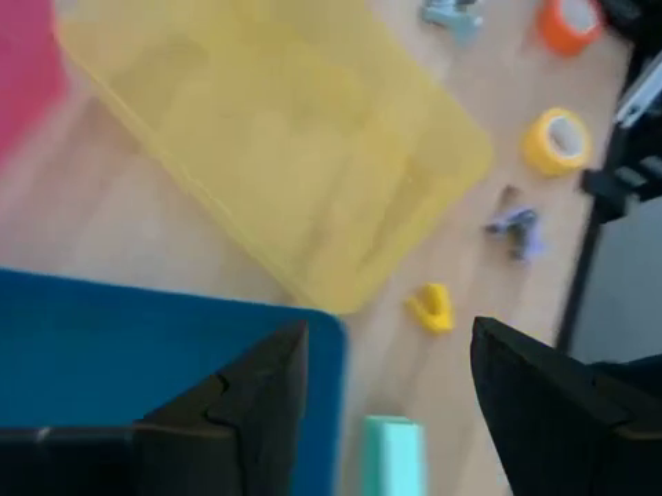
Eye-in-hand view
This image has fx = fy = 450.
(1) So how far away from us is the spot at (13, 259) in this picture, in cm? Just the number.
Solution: 29.8
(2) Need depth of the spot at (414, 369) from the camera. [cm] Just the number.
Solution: 34.8
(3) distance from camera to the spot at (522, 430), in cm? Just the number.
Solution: 7.9
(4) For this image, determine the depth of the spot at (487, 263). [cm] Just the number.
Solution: 38.9
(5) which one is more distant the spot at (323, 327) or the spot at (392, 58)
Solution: spot at (392, 58)
